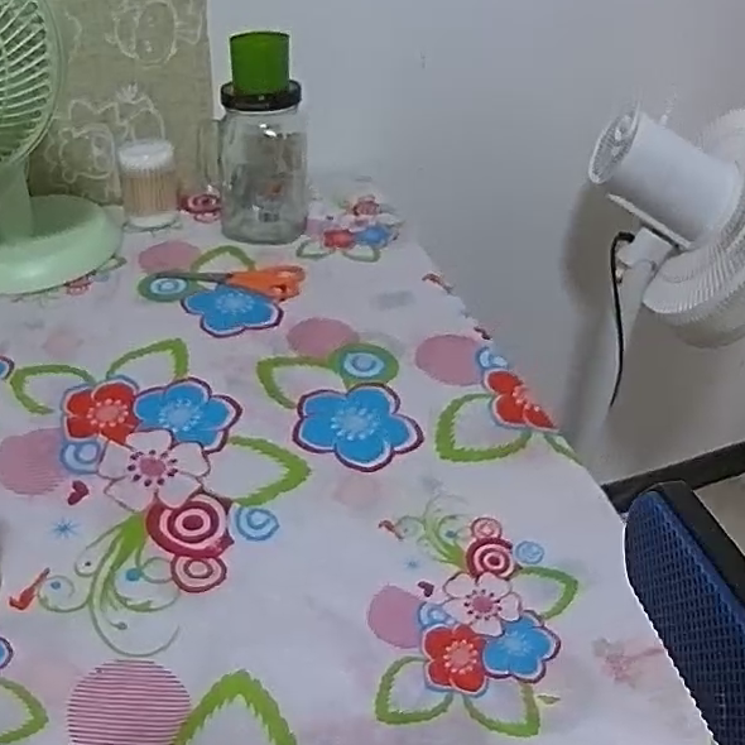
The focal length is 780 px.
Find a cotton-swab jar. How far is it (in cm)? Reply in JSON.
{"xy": [145, 168], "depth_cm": 72.5}
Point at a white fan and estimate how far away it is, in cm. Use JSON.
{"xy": [735, 207], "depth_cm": 74.0}
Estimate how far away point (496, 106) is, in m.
0.86
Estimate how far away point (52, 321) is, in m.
0.60
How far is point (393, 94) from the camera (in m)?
0.83
